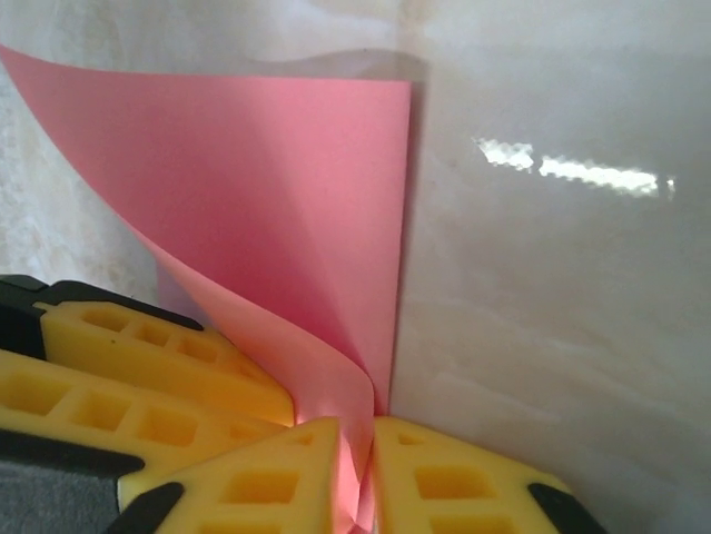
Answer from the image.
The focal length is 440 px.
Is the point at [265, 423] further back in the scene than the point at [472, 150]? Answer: yes
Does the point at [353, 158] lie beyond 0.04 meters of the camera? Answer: yes
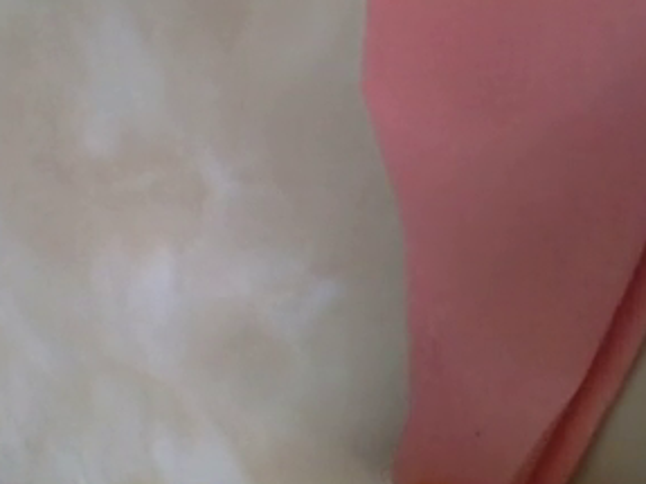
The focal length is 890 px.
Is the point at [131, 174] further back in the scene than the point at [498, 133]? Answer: yes
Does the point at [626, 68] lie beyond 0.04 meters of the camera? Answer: yes
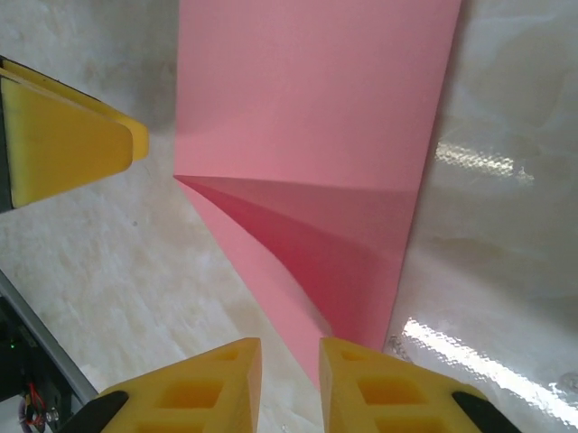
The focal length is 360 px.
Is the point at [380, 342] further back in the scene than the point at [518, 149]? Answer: yes
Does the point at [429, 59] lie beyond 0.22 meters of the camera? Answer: no
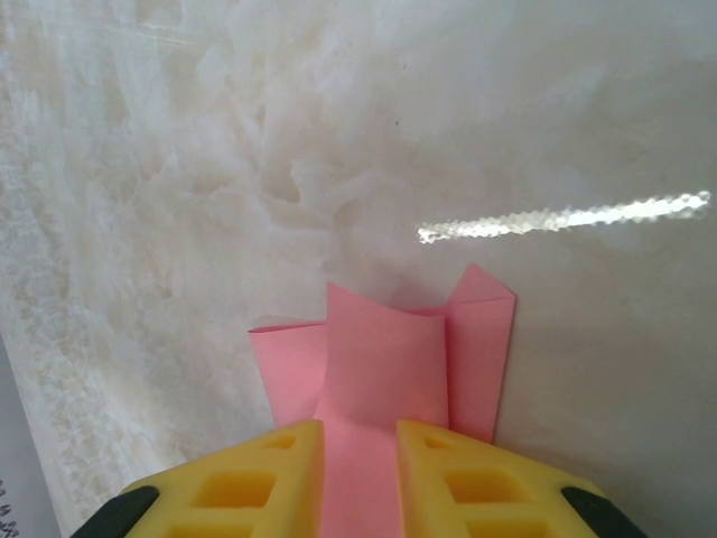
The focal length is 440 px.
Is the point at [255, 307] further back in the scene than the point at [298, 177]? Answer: yes
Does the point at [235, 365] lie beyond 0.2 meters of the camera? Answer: no
